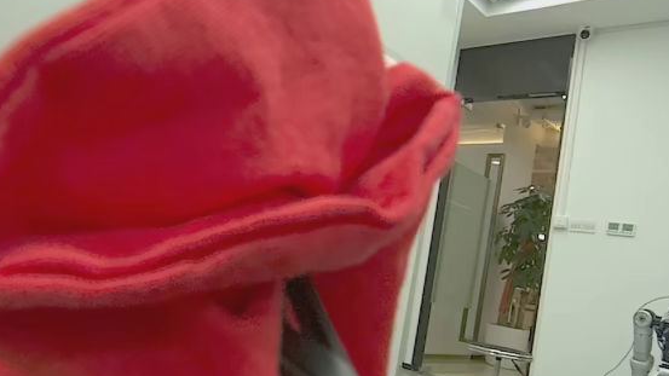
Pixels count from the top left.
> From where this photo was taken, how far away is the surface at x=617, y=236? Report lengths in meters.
4.07 m.
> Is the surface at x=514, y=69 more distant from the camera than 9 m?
Nope.
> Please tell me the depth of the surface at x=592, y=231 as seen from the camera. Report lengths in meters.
4.17 m.
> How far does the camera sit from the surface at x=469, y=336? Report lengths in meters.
4.62 m.
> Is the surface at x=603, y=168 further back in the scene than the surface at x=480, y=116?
Nope.
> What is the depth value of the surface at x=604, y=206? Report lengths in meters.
4.16 m.
